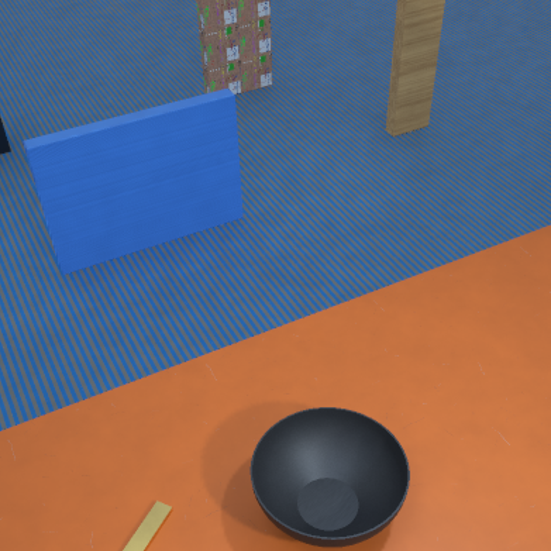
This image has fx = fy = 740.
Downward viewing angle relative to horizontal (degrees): 40
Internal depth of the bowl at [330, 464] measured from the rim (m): 0.070
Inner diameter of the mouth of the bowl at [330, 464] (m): 0.170
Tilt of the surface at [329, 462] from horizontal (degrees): 38
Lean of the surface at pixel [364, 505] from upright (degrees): 57
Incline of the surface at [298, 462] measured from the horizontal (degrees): 41
